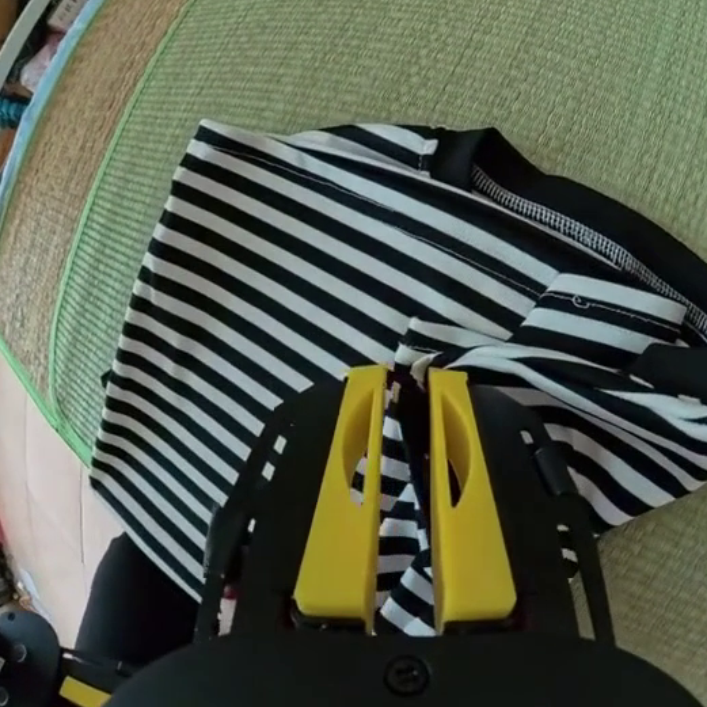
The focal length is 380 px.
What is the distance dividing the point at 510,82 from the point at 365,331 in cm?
20.9

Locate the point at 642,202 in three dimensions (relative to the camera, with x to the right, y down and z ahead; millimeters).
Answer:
(181, -102, 188)

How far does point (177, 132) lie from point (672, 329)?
44.9cm

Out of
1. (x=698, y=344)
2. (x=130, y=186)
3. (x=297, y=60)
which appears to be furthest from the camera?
(x=130, y=186)

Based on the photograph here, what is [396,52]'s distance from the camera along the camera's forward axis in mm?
249

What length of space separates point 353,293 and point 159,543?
0.279m

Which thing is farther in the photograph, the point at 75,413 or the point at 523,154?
the point at 75,413

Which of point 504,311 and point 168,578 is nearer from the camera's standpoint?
point 504,311

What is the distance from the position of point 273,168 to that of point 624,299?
0.249 meters

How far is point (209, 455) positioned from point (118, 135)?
39.1 centimetres

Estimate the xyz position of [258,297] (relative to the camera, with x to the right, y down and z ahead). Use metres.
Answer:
(-0.068, -0.040, 0.268)

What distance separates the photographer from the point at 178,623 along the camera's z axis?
0.965ft

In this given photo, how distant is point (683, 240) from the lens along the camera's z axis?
0.178 m

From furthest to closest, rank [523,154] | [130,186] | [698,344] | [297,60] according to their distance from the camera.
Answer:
[130,186] → [297,60] → [523,154] → [698,344]

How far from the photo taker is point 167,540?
29.7 centimetres

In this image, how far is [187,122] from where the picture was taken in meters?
0.328

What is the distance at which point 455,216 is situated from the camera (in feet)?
0.710

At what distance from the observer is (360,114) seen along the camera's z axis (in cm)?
26.1

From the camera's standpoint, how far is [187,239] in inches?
10.88

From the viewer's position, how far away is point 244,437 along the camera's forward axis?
0.898 feet

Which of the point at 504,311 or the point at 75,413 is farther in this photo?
the point at 75,413

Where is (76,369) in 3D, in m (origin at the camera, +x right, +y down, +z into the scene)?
(-0.325, 0.013, 0.385)

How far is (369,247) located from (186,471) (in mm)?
227
